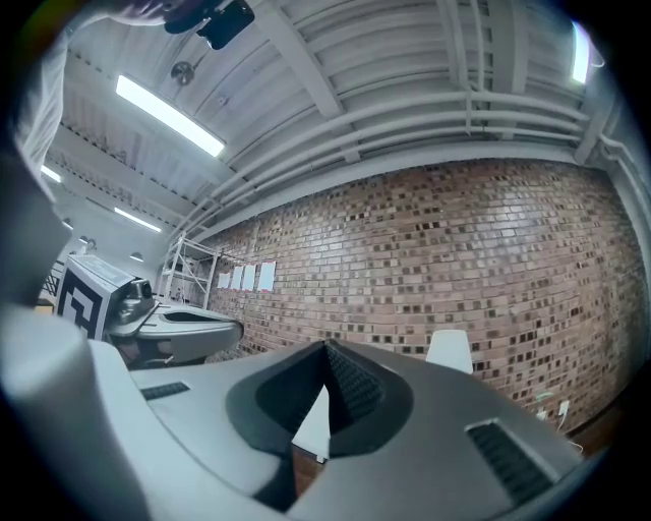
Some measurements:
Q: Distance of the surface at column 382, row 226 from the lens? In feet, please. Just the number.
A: 3.4
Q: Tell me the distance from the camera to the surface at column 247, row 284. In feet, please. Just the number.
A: 5.0
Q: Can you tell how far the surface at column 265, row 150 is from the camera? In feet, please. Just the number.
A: 5.2
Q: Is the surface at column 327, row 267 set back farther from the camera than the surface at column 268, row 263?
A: no
